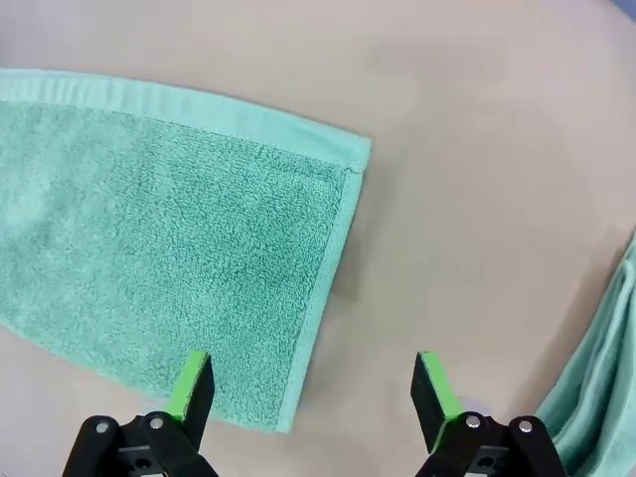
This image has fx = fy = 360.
The distance from the camera to the spot at pixel (576, 298) is 7.5 in.
From the lens, the spot at pixel (599, 281) is about 7.4 in away.
Along the camera's viewing axis, the spot at pixel (12, 195) is 6.8 in out.
The distance from the camera to the spot at pixel (143, 204) comes out to 6.9 in.
From the viewpoint of this photo, the spot at pixel (579, 380) is 7.1 in away.
The straight-line distance between the spot at pixel (579, 380) and the spot at pixel (143, 204) is 11.3 in.
